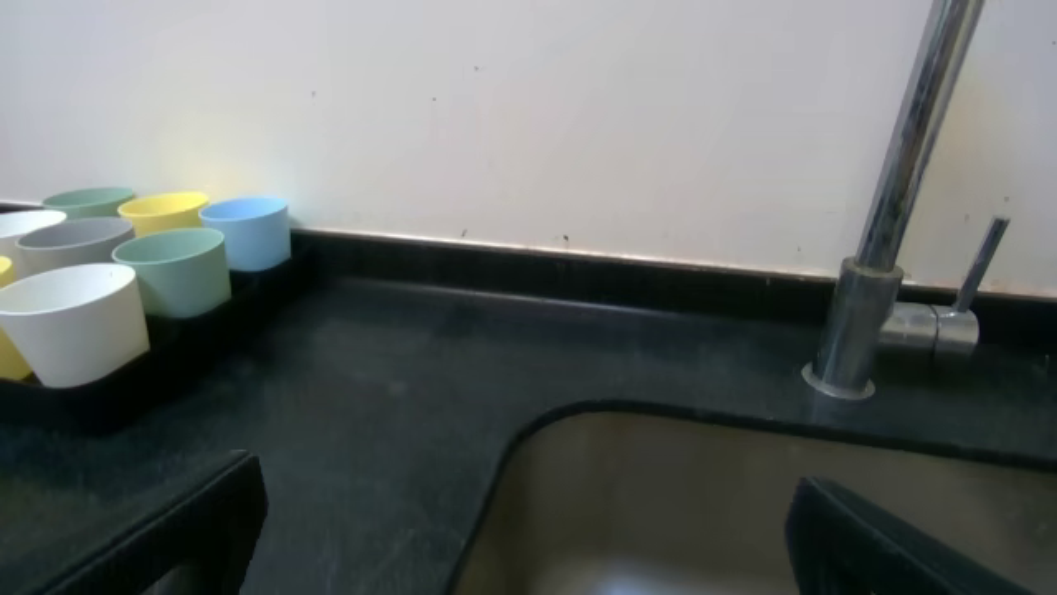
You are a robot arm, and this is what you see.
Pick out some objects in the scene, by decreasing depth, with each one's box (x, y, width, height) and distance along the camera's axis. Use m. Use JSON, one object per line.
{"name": "green cup", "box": [43, 187, 92, 33], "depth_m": 0.552}
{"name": "yellow cup", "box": [117, 192, 91, 44], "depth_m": 0.535}
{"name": "blue cup", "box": [200, 197, 91, 74], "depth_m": 0.480}
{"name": "gray cup", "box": [17, 217, 117, 59], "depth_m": 0.463}
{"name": "green cup", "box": [112, 228, 119, 91], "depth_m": 0.398}
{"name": "black tray", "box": [0, 243, 314, 192], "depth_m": 0.389}
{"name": "sink basin", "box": [451, 412, 606, 183], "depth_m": 0.371}
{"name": "metal faucet", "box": [803, 0, 206, 398], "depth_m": 0.354}
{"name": "white cup", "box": [0, 263, 149, 124], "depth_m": 0.331}

